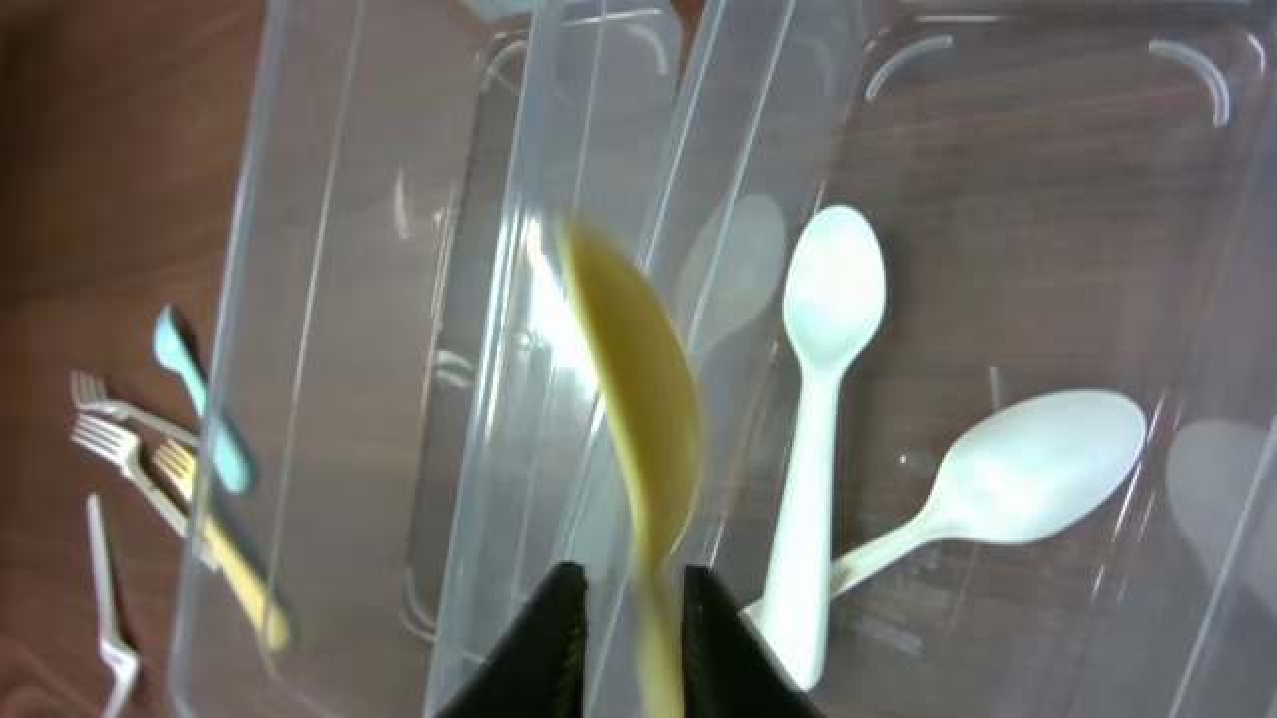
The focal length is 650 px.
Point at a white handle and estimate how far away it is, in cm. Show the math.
Position in the image: (795, 599)
Edge pixels: (777, 529), (829, 532)
Apparent size = sqrt((829 - 777)^2 + (532 - 529)^2) = 52 px
Physical size ≈ 1.8 cm
Depth = focal length * physical size / apparent size = 650 * 1.8 / 52 = 22.5 cm
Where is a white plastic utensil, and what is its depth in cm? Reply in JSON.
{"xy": [835, 288], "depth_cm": 22.2}
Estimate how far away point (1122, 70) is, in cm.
19.5
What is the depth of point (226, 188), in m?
0.42
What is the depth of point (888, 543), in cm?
21.3
